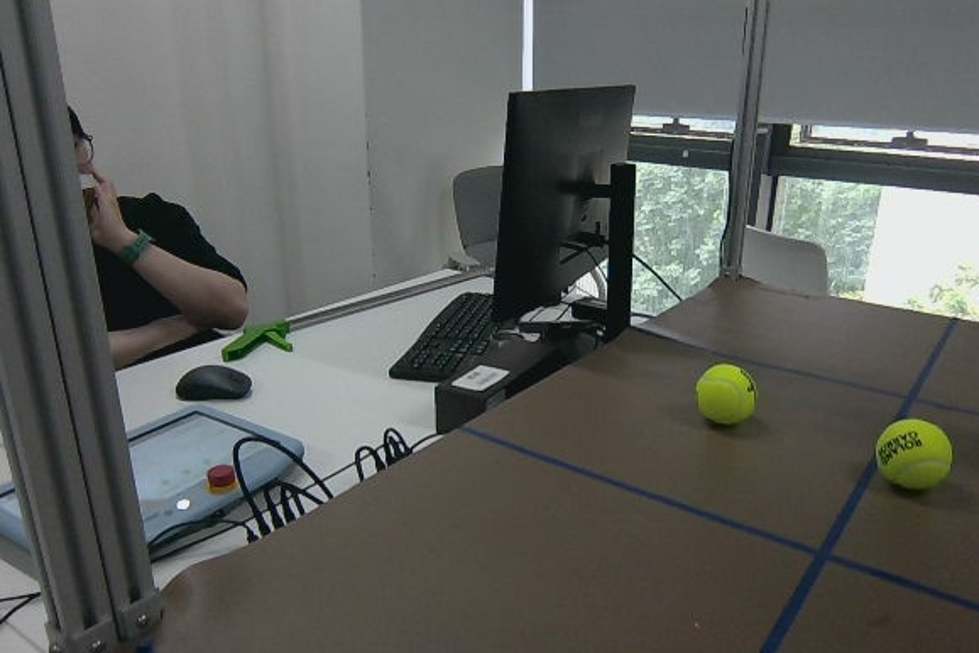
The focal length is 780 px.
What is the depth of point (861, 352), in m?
1.123
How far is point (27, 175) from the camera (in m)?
0.434
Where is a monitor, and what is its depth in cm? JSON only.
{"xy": [565, 210], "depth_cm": 123.8}
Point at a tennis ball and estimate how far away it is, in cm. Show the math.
Position in the image: (915, 452)
Opposite edges: (913, 420), (913, 488)
Apparent size = 488 - 420 = 68 px
Actual size ~ 6.5 cm
Distance from the camera = focal length * actual size / apparent size = 780 * 6.5 / 68 = 74.6 cm
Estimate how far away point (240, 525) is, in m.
0.783
